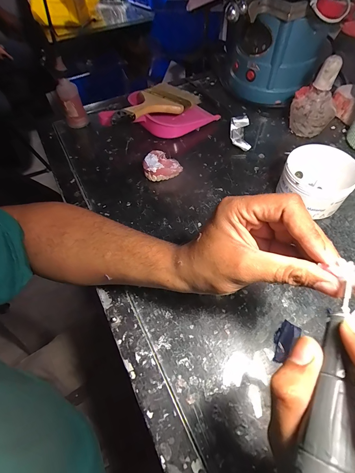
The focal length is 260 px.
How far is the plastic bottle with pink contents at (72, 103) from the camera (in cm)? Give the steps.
Edges: (62, 78), (80, 128)
Real span ≈ 10.0 cm
Apparent span = √((80 − 62)² + (128 − 78)²) = 53 px
Distance = focal length × real span / apparent span = 260 × 10.0 / 53 = 49.1 cm
